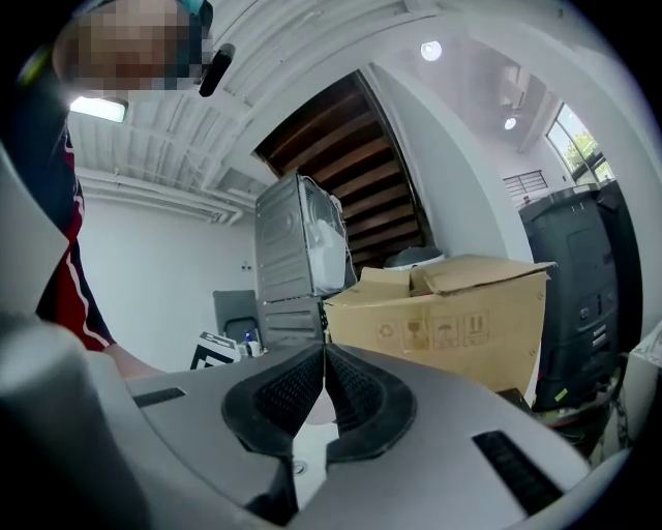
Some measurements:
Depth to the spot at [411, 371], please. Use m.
Maybe 0.06m.

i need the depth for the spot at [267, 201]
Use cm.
105cm, roughly.

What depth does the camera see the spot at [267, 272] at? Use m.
About 0.99m.

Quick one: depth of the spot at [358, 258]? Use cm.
The camera is 242cm from the spot at [358, 258].

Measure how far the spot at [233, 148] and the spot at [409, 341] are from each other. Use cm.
I'd say 192cm.

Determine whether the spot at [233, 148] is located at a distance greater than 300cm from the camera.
no

